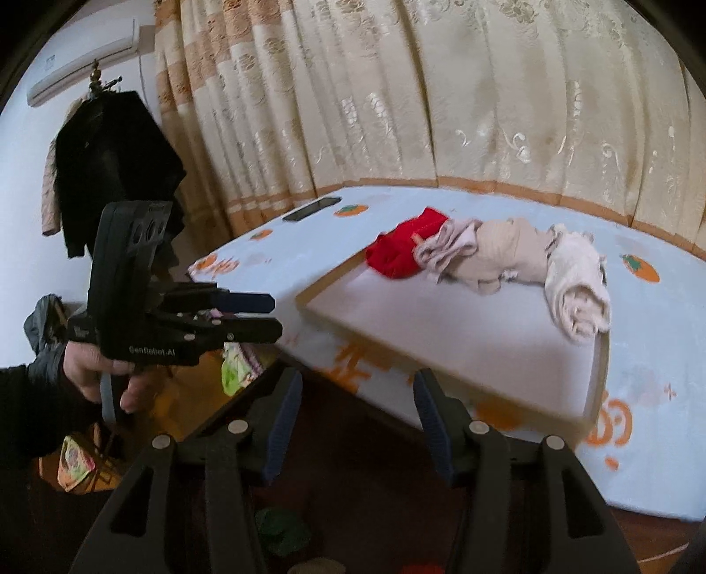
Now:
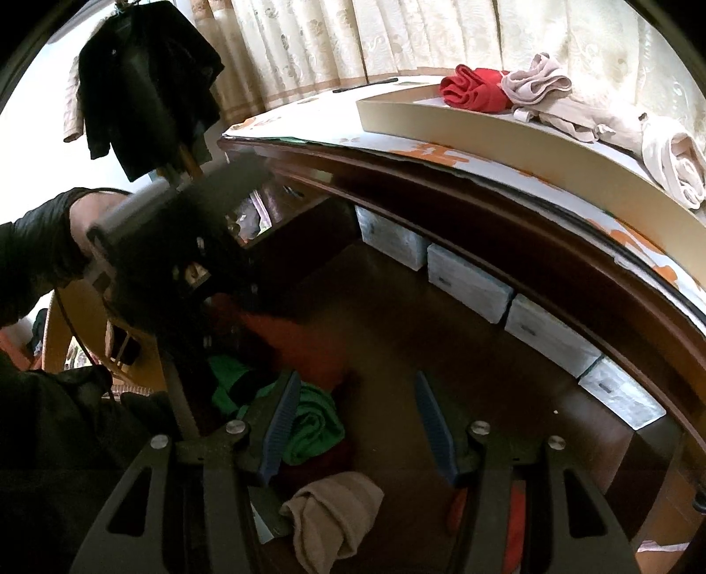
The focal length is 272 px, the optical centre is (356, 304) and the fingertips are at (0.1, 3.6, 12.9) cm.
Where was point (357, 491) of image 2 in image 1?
[328, 567]
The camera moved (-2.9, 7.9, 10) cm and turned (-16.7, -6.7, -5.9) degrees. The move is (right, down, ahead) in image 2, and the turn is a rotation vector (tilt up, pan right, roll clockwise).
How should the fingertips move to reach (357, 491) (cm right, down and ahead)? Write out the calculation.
Same point in image 1: (328, 567)
Lens distortion: too large to triangulate
Depth by eye ≈ 14.9 cm
Right of the camera ≈ 0.1 cm
Down from the camera ≈ 12.4 cm
Offset = (right, down, depth) - fingertips = (0.1, 12.4, 14.9) - (0.1, 3.6, 12.9) = (0.0, 8.8, 2.0) cm
Is that point where the fingertips would close? no
